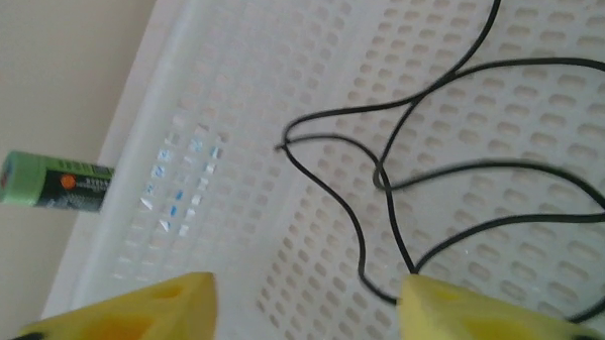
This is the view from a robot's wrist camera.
the white basket at <347, 6> along-axis distance ahead of gripper (cm): 19.7
lateral gap from the gripper to the white basket at <347, 6> (cm): right: 2.5
the white basket at <347, 6> vertical offset from gripper line, end-effector frame (cm): up: 4.1
